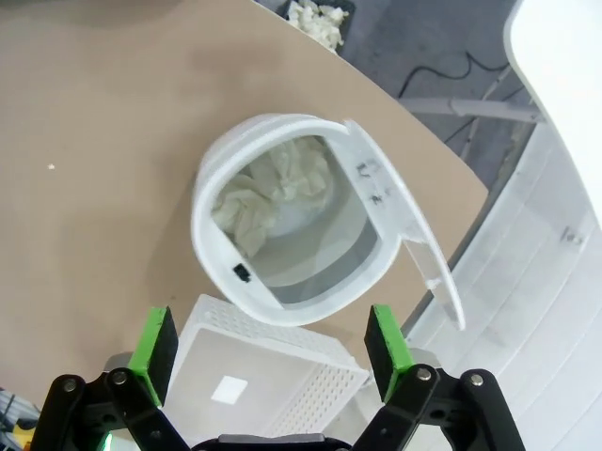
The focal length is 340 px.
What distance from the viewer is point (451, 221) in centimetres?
41.9

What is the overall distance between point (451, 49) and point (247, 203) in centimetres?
135.6

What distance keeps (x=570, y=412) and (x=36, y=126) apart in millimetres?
1549

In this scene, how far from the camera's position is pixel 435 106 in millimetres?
943

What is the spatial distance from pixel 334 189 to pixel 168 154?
6.33 inches

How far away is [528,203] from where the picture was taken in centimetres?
135.7

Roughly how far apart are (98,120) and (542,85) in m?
0.571

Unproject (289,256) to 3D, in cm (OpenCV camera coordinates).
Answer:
(-1.2, 2.2, 34.3)

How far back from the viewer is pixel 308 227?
34.8 cm

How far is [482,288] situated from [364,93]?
53.72 inches

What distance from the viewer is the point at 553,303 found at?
42.29 inches

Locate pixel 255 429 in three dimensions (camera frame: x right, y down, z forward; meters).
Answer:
(-0.070, 0.300, 0.464)

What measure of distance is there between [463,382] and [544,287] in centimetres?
141.6

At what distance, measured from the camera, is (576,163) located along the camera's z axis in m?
0.468

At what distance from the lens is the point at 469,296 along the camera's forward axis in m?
1.431

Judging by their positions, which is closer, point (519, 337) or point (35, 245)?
point (35, 245)

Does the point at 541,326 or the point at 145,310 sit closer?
the point at 145,310

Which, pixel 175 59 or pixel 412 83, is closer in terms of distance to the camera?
pixel 175 59

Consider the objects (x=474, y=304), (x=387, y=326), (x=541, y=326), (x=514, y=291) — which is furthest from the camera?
(x=474, y=304)

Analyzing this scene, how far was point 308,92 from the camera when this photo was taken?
313mm

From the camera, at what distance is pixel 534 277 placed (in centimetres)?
119.1

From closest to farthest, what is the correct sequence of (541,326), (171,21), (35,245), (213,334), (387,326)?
(387,326) < (171,21) < (35,245) < (213,334) < (541,326)

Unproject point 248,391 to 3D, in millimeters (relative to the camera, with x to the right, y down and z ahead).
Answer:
(-71, 213, 428)
